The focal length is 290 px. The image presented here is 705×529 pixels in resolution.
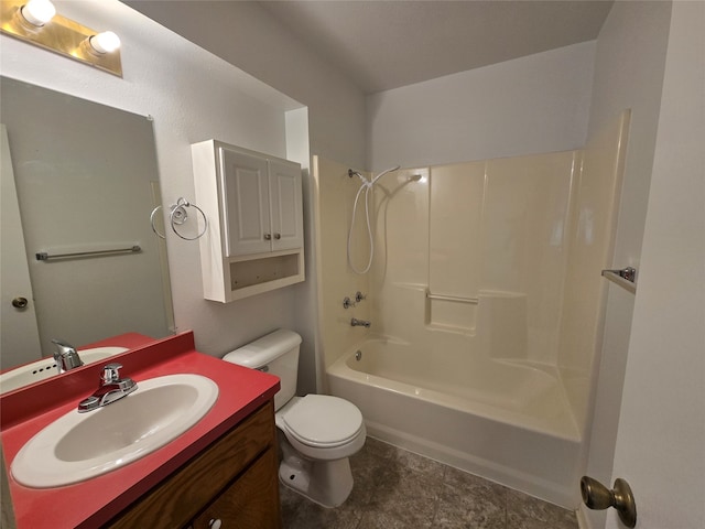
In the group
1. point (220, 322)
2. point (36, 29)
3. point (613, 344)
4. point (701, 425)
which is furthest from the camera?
point (220, 322)

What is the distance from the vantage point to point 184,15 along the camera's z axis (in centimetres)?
111

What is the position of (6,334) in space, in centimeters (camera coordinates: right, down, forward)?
(-102, 21, 87)

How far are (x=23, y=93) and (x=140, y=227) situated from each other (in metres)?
0.49

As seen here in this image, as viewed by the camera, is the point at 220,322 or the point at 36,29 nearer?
the point at 36,29

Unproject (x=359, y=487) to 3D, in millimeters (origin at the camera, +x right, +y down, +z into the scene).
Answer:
(38, 1199, 1581)

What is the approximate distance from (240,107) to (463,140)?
1534 mm

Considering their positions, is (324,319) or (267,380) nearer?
(267,380)

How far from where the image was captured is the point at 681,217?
0.37 metres

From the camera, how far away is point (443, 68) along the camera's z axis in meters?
2.03

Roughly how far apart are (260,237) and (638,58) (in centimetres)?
170

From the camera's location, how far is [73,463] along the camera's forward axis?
72cm

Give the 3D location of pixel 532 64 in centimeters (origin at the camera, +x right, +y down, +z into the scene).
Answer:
(116, -129, 190)

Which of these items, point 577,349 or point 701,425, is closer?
point 701,425

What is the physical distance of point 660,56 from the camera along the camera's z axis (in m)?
0.92

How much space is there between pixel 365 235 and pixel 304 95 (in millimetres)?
1104

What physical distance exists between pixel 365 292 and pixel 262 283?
3.69ft

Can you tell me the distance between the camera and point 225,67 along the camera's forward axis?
1.32 meters

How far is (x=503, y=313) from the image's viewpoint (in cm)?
213

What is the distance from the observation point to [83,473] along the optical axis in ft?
2.23

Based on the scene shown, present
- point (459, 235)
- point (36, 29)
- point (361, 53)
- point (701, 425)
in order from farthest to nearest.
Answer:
point (459, 235) → point (361, 53) → point (36, 29) → point (701, 425)

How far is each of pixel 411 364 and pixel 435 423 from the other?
73 cm

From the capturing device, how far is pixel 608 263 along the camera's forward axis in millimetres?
1249
